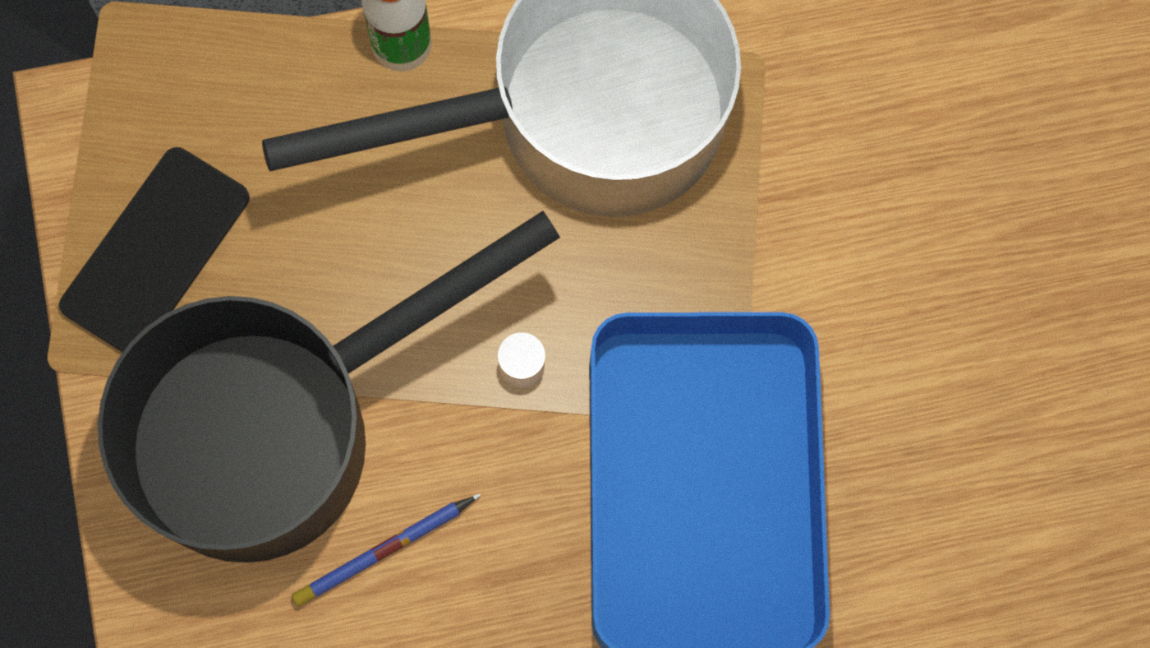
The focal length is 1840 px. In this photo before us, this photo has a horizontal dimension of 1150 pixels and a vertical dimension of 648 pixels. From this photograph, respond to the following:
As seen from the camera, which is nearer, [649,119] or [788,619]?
[788,619]

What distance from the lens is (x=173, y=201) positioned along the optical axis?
133.8 cm

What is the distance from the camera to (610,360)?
1321 mm

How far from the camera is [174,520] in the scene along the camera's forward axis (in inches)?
50.65

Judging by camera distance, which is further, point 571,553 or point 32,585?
point 32,585

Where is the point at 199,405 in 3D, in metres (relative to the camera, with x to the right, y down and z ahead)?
(-0.267, 0.057, 1.307)

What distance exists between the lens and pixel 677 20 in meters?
1.367

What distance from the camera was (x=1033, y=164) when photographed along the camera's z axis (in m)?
1.367

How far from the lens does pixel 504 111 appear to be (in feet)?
4.175

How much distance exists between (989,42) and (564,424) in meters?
0.435

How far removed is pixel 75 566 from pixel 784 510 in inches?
38.47

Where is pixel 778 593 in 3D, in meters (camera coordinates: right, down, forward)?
(0.142, 0.188, 1.283)

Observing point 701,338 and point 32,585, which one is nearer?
point 701,338

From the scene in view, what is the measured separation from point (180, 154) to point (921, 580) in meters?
0.615

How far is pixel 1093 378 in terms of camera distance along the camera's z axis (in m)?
1.328

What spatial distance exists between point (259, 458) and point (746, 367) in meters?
0.352

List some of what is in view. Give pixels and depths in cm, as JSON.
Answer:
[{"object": "phone", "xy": [154, 248], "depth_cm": 132.9}, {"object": "pot", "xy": [581, 102], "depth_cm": 136.7}]

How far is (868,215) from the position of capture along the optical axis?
135.5 cm
